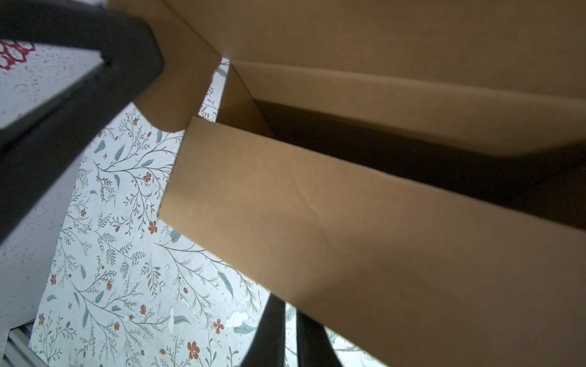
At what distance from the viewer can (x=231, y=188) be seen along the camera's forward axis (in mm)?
86

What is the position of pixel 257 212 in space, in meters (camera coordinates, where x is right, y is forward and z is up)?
(-0.013, 0.081, -0.012)

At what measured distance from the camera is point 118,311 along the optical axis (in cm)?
30.2

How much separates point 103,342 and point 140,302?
91mm

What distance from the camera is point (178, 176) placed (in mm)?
96

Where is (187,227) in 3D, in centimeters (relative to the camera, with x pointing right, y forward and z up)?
(-4.6, 9.1, -2.0)

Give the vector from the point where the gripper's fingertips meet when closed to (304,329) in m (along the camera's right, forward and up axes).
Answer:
(0.004, -0.027, 0.004)

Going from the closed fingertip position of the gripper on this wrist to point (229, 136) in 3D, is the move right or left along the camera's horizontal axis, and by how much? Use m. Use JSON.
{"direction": "left", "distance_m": 0.027}

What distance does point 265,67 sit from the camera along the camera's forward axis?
0.306 feet

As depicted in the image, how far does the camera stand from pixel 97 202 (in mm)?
359

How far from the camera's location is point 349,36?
6.0 centimetres

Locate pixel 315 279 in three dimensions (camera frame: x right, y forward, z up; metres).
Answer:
(0.008, 0.070, -0.032)

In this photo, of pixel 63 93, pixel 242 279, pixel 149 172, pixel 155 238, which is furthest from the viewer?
pixel 149 172

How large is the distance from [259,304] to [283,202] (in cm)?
19.8

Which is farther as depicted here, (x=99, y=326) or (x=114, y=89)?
(x=99, y=326)

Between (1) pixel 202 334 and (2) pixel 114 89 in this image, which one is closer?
(2) pixel 114 89

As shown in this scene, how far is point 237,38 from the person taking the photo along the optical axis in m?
0.078

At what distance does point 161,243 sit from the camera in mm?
293

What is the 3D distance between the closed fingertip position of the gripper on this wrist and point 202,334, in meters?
0.226

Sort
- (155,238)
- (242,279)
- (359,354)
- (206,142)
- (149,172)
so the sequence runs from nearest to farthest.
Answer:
1. (206,142)
2. (359,354)
3. (242,279)
4. (155,238)
5. (149,172)

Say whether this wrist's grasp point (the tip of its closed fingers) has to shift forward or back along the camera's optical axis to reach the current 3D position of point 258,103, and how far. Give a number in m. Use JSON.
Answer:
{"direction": "forward", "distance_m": 0.027}

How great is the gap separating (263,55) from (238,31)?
14 mm

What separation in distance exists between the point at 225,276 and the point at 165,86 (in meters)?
0.226

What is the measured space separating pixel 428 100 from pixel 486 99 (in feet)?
0.049

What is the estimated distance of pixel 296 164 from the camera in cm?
7.9

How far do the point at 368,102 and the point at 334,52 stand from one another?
1.04 inches
